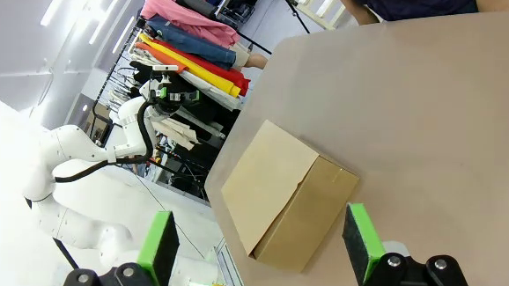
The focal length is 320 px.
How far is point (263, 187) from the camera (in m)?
0.518
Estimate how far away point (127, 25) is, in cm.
586.6
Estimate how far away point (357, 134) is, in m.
0.509
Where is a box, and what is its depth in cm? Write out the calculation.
Pixel: (285, 205)
Edge pixels: (247, 254), (313, 149)
Size in pixels = √((313 − 247)² + (254 − 149)²) = 124 px
Real size ≈ 18.0 cm
Distance = focal length × real size / size in pixels = 320 × 18.0 / 124 = 46.5 cm
